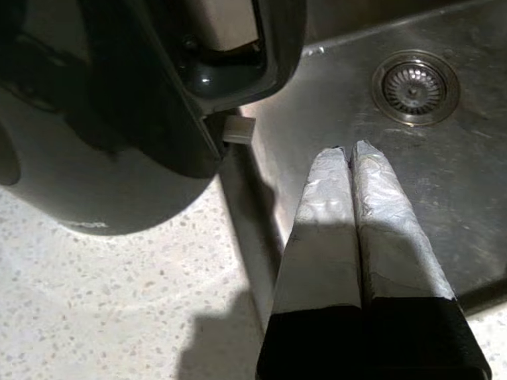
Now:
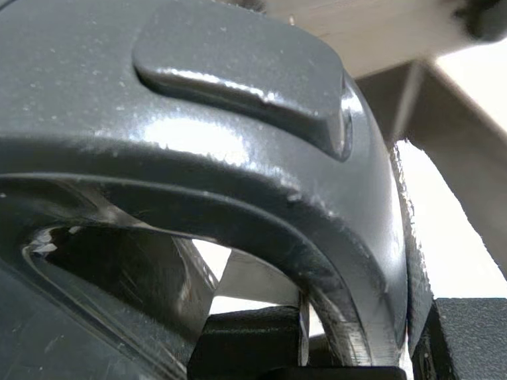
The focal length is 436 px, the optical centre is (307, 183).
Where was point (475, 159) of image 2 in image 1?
out of view
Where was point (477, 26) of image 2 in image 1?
out of view
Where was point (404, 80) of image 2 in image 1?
out of view
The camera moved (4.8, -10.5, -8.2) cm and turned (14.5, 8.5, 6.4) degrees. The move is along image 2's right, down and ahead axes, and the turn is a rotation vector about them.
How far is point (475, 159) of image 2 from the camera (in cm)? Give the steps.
Same point in image 1: out of view, so can't triangulate
Depth ≈ 62.0 cm
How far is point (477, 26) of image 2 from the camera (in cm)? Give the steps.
Same point in image 1: out of view, so can't triangulate
Depth ≈ 64.2 cm
